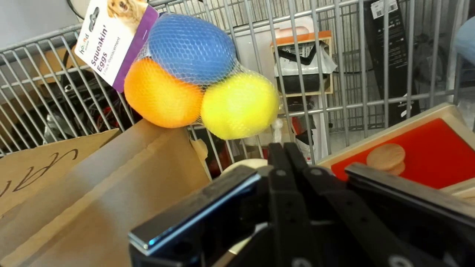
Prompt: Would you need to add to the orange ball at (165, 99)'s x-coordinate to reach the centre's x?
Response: yes

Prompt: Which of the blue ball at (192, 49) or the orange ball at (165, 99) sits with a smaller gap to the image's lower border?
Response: the orange ball

